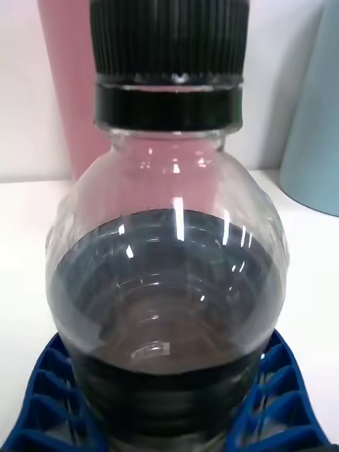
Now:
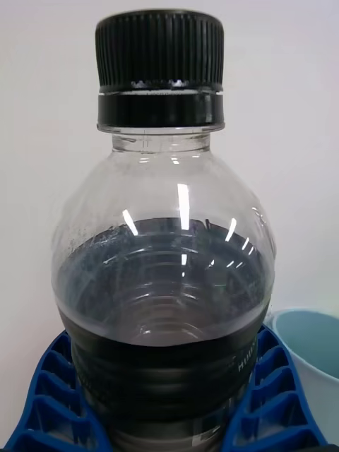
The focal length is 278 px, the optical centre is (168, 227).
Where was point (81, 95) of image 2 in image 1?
out of view
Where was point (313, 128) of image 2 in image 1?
out of view
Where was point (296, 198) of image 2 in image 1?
out of view
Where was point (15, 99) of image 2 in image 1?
out of view
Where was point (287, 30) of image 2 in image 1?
out of view
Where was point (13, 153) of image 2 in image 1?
out of view
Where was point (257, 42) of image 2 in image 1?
out of view
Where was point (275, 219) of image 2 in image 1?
out of view
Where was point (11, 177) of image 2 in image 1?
out of view
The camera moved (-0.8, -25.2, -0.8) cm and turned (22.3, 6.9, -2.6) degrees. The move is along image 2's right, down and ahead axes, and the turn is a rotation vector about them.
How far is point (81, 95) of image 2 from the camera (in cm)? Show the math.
Same point in image 1: out of view, so can't triangulate
Depth by eye ≈ 28.1 cm
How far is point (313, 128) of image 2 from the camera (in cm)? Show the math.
Same point in image 1: out of view, so can't triangulate
Depth by eye ≈ 35.4 cm
